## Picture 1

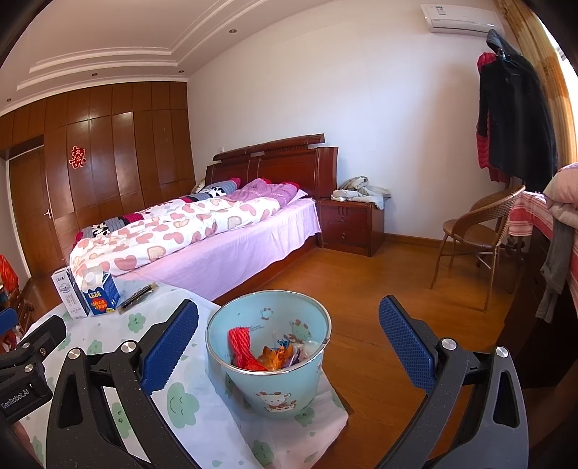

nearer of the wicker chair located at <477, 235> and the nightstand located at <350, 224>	wicker chair
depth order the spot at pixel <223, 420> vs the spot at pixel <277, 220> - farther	spot at pixel <277, 220>
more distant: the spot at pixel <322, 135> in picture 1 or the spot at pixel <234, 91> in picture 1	spot at pixel <234, 91> in picture 1
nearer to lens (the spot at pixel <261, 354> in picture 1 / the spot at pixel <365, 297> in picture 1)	spot at pixel <261, 354> in picture 1
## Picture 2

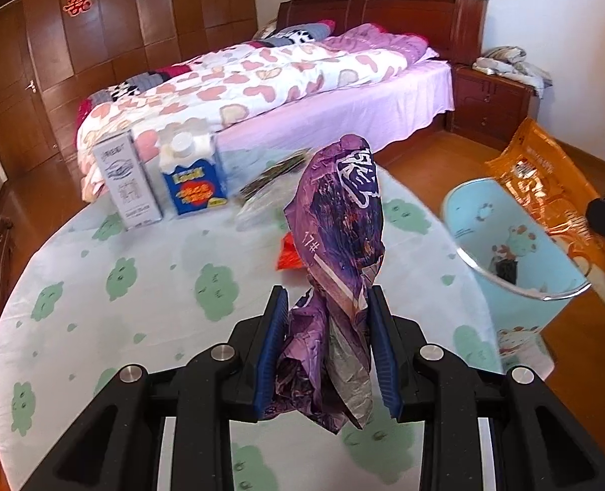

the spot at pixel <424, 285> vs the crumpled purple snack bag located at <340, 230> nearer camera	crumpled purple snack bag located at <340, 230>
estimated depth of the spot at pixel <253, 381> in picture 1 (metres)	0.3
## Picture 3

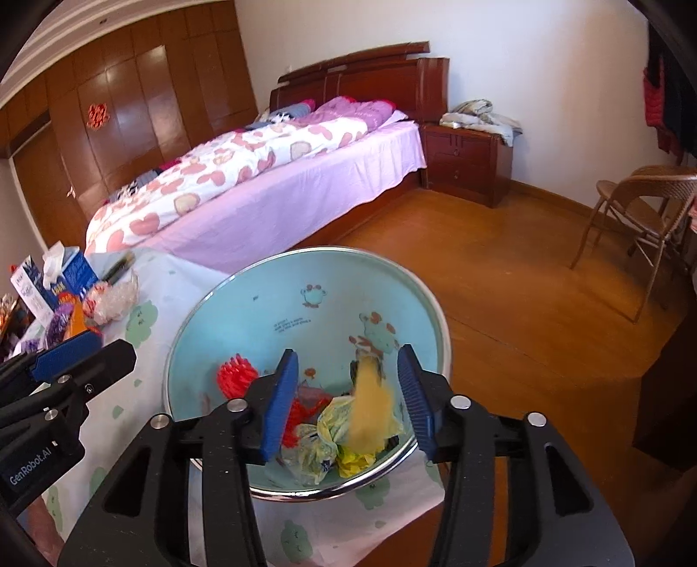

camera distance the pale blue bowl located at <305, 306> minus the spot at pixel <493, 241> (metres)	-0.9
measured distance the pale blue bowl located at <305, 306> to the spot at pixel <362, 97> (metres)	2.0
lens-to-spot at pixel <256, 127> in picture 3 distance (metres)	1.8
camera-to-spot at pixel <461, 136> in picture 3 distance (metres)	1.3
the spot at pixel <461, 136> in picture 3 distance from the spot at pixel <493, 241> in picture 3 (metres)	0.7
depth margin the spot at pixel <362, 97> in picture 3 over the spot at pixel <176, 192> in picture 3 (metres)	0.8
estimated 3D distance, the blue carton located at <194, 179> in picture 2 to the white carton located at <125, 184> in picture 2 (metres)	0.1
